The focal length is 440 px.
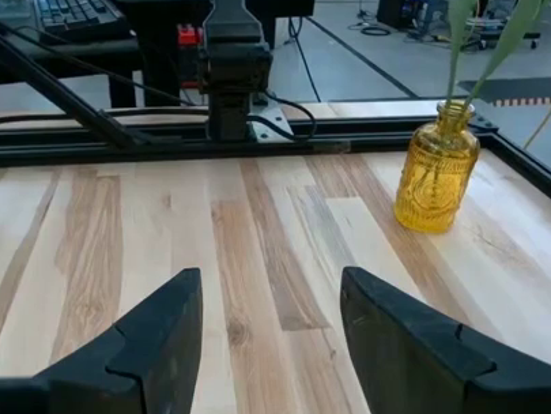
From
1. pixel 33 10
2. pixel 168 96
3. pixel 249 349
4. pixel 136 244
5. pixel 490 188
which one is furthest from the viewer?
pixel 33 10

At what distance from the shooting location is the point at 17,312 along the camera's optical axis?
34.2 centimetres

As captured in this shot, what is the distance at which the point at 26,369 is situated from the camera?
0.30 m

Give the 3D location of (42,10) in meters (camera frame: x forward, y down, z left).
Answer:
(0.886, -0.415, 0.490)

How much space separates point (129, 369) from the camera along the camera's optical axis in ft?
0.19

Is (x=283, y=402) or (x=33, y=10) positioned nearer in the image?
(x=283, y=402)

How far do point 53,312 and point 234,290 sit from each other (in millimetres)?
153

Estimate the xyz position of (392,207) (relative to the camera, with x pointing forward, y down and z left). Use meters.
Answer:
(0.518, 0.001, -0.131)

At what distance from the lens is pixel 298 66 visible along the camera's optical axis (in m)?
3.53

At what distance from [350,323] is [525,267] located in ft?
1.36

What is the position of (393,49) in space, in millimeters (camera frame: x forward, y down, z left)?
(4075, -1399, -1041)

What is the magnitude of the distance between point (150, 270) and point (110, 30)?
0.60 metres

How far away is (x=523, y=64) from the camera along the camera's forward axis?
383.6 centimetres

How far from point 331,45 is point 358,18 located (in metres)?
1.10

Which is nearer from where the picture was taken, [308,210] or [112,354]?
[112,354]

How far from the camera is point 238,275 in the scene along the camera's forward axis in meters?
0.40

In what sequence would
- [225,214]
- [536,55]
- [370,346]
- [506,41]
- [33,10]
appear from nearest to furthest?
[370,346] < [506,41] < [225,214] < [33,10] < [536,55]

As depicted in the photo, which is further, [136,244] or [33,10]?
[33,10]

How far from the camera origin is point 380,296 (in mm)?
89

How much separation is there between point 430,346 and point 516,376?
1.2 cm

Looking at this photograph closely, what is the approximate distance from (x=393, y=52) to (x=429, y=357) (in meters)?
4.32

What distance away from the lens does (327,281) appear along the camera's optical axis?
40.8 cm

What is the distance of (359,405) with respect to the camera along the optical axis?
1.005 ft
